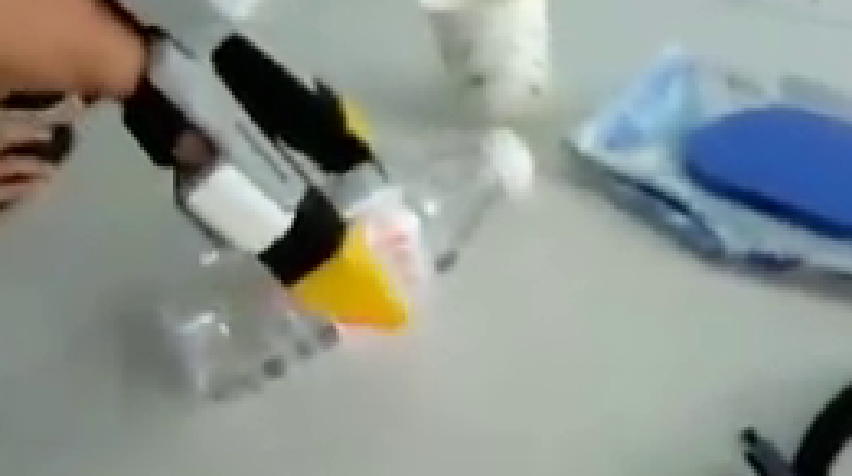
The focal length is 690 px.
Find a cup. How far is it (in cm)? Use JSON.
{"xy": [488, 11], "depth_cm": 33.4}
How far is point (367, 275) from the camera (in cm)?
24.3
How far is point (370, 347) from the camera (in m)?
0.289
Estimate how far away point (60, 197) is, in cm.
48.0
